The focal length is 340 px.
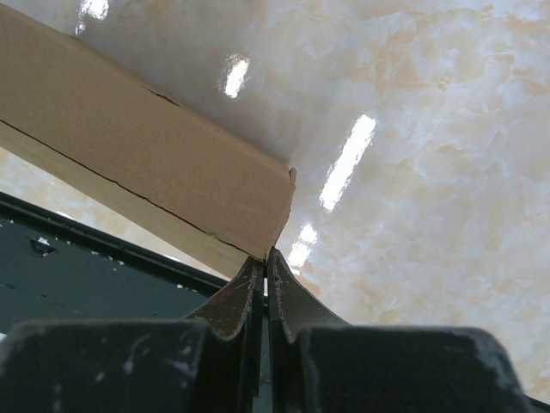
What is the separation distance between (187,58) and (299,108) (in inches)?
3.38

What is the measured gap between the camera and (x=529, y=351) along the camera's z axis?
0.321 metres

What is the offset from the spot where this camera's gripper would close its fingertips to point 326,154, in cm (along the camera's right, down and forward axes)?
(4.3, -6.2, 10.8)

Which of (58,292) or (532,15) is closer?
(532,15)

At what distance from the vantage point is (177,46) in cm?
23.2

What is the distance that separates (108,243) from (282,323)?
25.6cm

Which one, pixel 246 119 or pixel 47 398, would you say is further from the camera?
pixel 246 119

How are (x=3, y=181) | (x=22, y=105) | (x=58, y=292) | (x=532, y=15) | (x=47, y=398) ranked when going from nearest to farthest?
(x=47, y=398), (x=22, y=105), (x=532, y=15), (x=3, y=181), (x=58, y=292)

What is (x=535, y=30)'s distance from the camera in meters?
0.227

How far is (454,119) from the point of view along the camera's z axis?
24.7 centimetres

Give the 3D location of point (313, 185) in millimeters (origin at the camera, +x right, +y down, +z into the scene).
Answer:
(30, -19, 265)

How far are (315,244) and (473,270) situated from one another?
141 millimetres

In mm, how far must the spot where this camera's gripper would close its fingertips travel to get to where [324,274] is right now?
155

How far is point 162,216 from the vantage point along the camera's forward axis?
0.461ft

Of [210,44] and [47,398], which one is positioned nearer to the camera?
[47,398]

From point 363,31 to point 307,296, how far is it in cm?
20.5

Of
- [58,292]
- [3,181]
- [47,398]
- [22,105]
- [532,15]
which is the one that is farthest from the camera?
[58,292]

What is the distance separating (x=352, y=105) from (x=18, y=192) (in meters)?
0.272

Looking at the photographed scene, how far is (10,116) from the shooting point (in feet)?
0.451

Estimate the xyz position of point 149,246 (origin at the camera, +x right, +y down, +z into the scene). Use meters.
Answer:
(-0.107, 0.031, 0.285)

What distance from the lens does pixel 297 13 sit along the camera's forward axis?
224 mm

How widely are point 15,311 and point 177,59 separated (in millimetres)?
265

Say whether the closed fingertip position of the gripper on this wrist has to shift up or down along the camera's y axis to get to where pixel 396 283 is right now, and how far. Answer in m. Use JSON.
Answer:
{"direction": "down", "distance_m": 0.045}

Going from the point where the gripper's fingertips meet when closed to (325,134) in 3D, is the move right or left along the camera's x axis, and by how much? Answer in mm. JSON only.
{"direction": "right", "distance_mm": 41}

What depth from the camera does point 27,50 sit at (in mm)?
151

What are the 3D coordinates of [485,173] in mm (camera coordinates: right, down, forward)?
(165, -28, 261)

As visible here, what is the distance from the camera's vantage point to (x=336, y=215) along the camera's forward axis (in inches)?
10.80
